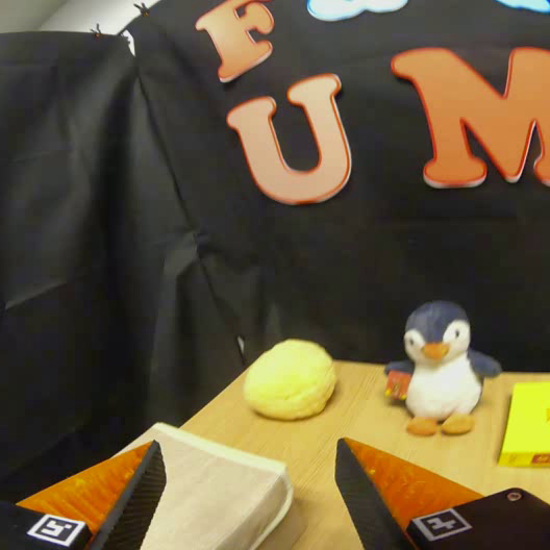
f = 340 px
Which half of the photo should I crop off to keep the plush penguin, right or left?
left

Loading items starting from the right side of the image, is the yellow bun-shaped toy loaded after or before the plush penguin?
after

